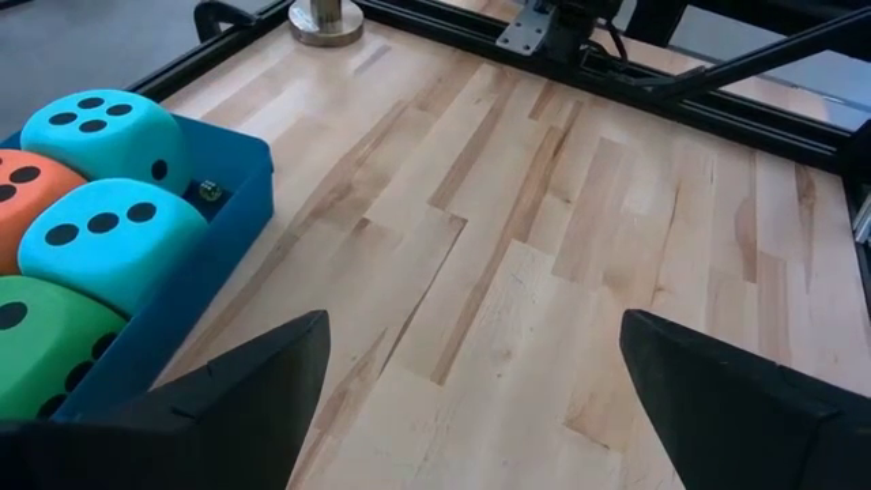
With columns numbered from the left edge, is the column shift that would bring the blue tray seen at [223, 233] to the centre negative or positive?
Positive

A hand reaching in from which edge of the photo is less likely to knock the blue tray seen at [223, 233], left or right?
Right

